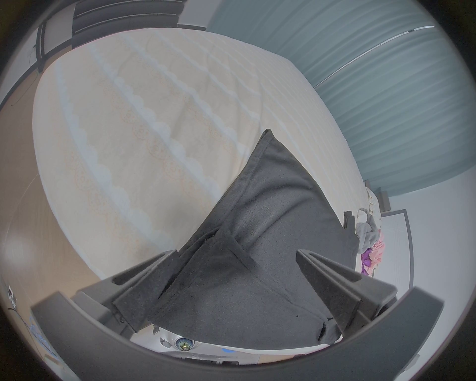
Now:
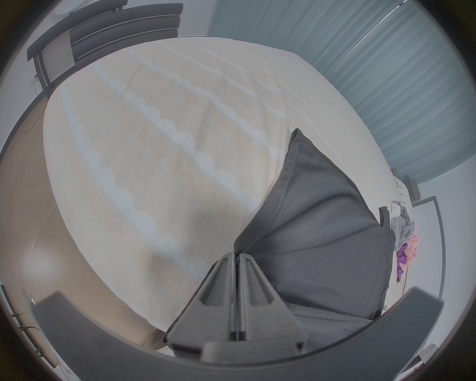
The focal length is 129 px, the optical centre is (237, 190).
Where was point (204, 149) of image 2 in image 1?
[178, 138]
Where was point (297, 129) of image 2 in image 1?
[268, 130]
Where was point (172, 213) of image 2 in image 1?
[144, 190]
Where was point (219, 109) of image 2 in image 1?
[197, 104]
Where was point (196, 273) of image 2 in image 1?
[160, 244]
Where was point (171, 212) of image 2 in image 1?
[143, 189]
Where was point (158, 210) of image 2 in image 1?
[132, 186]
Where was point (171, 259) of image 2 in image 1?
[139, 229]
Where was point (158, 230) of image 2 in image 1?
[131, 203]
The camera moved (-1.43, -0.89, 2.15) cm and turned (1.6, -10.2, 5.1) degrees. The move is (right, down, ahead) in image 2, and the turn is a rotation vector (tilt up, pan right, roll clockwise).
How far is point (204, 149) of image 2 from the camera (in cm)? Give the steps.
Match in image 1: (178, 138)
Lens distortion: too large to triangulate
Depth ≈ 12.5 cm
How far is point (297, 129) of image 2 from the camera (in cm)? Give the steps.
Match in image 1: (268, 130)
Lens distortion: too large to triangulate
Depth ≈ 18.8 cm
